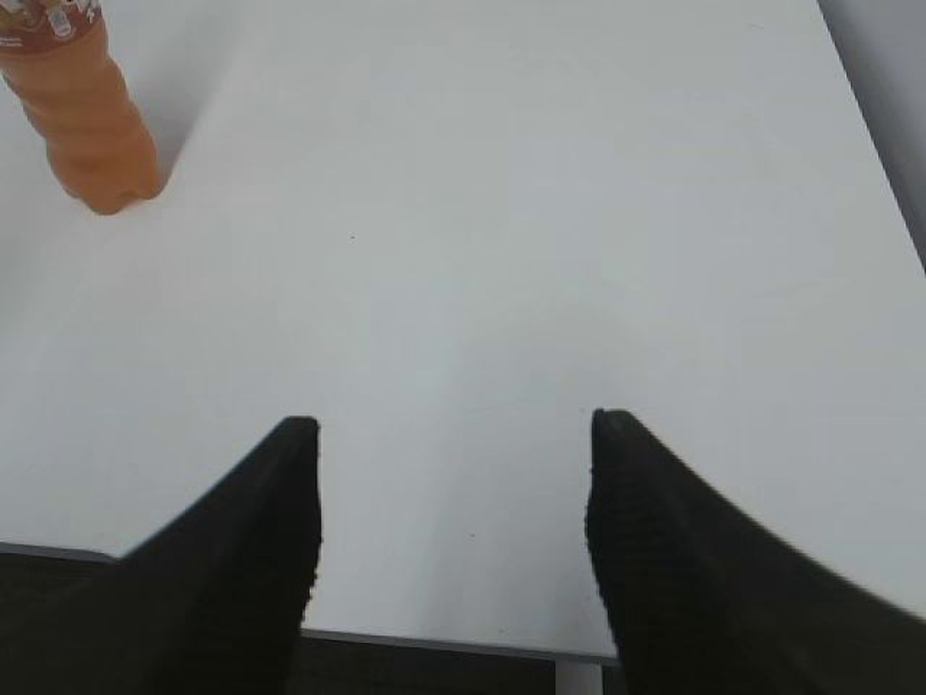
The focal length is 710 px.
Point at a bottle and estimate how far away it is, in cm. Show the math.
Position in the image: (60, 68)
Edges: (27, 118), (123, 80)
Apparent span = √((123 − 27)² + (118 − 80)²) = 103 px
Real span ≈ 5.9 cm
Depth = focal length × real span / apparent span = 710 × 5.9 / 103 = 40.7 cm
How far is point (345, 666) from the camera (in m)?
0.33
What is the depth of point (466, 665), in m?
0.33
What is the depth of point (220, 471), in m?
0.36
